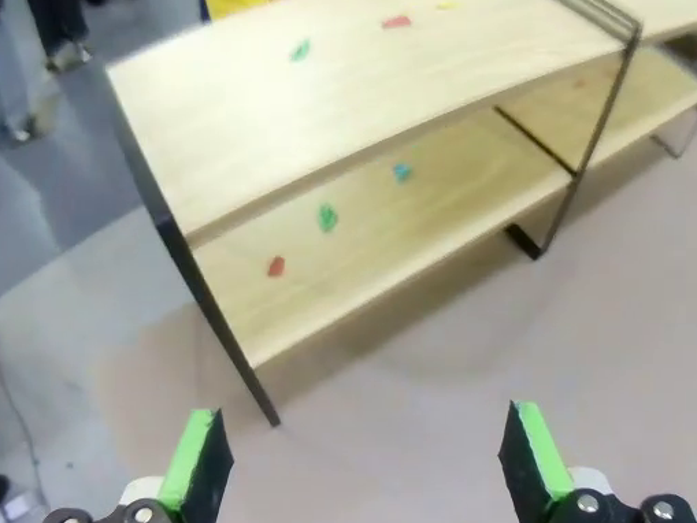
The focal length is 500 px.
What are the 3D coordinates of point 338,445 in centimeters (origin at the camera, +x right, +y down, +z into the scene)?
(-1.1, 20.1, 51.9)

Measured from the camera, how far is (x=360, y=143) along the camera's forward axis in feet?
0.932

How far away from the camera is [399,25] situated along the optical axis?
1.173 feet

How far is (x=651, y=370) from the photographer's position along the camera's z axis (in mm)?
549

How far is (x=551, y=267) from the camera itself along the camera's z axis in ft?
2.090

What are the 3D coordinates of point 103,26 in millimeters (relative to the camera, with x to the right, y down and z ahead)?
(-1613, -1565, 2756)

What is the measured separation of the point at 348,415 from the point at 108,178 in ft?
6.079

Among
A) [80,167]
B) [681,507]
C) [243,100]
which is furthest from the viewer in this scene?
[80,167]

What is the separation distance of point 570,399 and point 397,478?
0.227m

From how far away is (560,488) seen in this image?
9.7 cm

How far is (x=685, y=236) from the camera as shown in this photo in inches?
26.16

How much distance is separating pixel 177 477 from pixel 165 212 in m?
0.158

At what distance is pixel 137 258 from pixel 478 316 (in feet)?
4.833

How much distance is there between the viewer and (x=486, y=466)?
0.500m

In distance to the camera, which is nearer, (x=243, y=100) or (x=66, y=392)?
(x=243, y=100)

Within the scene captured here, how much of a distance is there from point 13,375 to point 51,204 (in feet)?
2.615

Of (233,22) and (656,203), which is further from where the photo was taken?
(656,203)

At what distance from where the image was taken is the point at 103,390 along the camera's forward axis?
55.5 cm

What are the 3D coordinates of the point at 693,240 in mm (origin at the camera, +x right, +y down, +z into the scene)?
(550, -41, 660)

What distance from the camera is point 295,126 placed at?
0.960 ft

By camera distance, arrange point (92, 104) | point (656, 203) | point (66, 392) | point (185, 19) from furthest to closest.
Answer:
point (185, 19) → point (92, 104) → point (66, 392) → point (656, 203)

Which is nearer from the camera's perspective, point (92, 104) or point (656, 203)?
point (656, 203)

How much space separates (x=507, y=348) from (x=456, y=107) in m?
0.362
